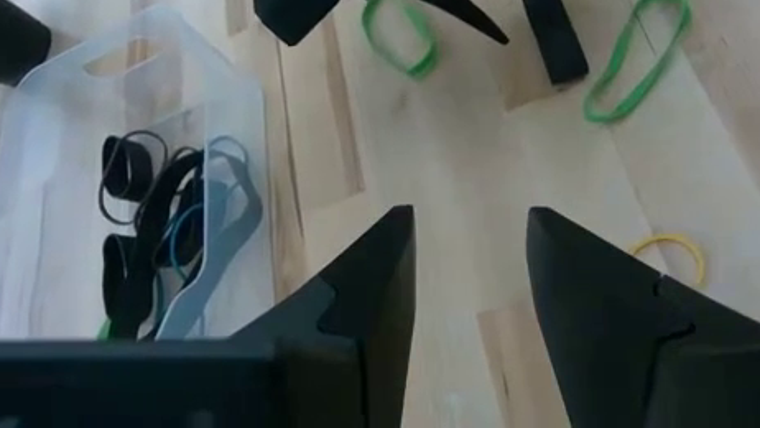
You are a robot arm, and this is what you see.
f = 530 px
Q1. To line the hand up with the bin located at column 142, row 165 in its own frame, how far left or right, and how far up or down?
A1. 8.0 inches left, then 3.4 inches down

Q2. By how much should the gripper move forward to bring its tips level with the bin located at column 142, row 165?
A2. 9.3 inches

